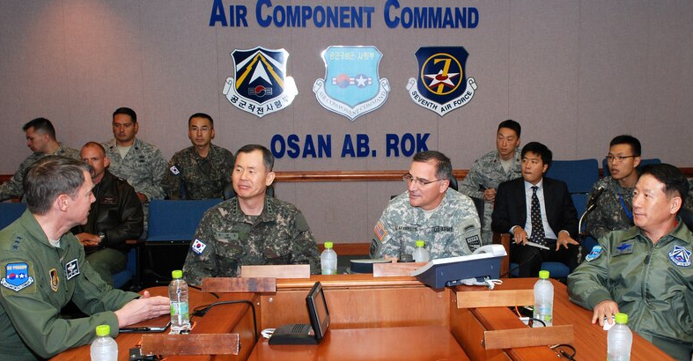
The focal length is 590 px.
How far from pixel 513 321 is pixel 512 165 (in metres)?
3.54

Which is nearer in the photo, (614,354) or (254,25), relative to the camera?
(614,354)

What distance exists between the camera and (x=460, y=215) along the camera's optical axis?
124 inches

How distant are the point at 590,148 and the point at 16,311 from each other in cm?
572

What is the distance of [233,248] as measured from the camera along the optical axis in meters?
2.92

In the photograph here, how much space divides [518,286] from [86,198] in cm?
171

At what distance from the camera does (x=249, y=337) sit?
6.78 ft

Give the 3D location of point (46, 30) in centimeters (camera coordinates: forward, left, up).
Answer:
(578, 292, 146)

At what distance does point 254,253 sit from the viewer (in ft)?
9.63

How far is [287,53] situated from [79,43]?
2.02 meters

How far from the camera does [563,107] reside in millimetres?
6189

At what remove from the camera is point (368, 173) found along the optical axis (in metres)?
6.05

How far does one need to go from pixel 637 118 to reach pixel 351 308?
517 cm

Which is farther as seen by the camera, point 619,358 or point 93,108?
point 93,108

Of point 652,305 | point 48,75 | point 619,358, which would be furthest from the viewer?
point 48,75

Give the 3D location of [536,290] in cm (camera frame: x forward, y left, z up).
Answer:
(202, -65, -38)

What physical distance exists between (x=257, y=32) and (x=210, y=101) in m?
0.83

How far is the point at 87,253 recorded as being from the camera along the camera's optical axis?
12.6 feet

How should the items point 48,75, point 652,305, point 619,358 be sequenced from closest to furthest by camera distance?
1. point 619,358
2. point 652,305
3. point 48,75

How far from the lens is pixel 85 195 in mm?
2206

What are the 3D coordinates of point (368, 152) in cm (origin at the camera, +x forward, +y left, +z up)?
(608, -23, 29)

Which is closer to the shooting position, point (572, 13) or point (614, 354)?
point (614, 354)

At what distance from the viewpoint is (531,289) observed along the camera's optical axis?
2.18m
